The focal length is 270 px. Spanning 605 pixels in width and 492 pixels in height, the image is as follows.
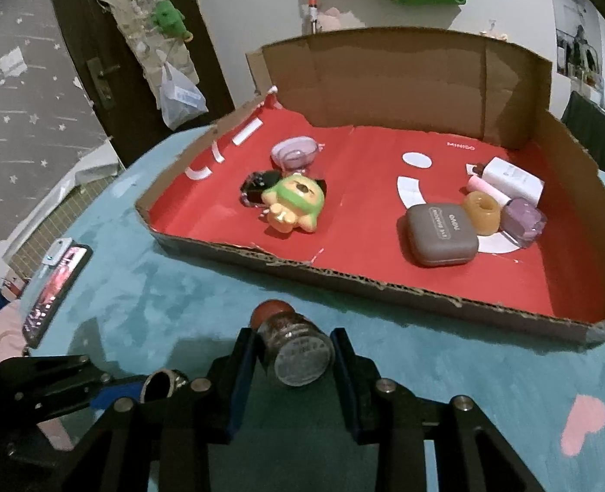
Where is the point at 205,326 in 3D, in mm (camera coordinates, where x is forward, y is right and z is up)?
(172, -69, -56)

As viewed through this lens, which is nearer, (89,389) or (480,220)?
(89,389)

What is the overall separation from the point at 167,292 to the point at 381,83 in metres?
0.330

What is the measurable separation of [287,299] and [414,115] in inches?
10.97

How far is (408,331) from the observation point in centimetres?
14.1

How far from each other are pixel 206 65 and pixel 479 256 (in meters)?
1.585

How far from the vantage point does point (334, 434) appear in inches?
4.32

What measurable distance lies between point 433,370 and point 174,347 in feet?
0.554

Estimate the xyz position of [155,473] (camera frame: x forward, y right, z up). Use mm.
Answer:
(98, -89, -136)

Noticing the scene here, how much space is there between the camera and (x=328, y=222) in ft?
0.691

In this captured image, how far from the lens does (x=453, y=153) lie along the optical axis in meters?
0.257

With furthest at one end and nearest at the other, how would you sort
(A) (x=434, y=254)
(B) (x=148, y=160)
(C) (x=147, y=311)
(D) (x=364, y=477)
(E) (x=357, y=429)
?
1. (B) (x=148, y=160)
2. (C) (x=147, y=311)
3. (A) (x=434, y=254)
4. (D) (x=364, y=477)
5. (E) (x=357, y=429)

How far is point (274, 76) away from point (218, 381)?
375 millimetres

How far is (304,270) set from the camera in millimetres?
140

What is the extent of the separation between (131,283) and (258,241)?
137 millimetres

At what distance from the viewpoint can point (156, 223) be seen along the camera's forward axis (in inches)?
8.26

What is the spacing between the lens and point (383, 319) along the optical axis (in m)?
0.150

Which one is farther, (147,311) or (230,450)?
(147,311)

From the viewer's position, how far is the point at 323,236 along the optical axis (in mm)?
201

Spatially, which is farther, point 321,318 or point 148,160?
point 148,160

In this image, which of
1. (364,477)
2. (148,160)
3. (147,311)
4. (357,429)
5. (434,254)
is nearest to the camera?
(357,429)

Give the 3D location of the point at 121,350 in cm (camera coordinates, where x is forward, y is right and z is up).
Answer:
(16.8, -14.9, -8.3)

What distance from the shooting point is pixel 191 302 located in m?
0.188
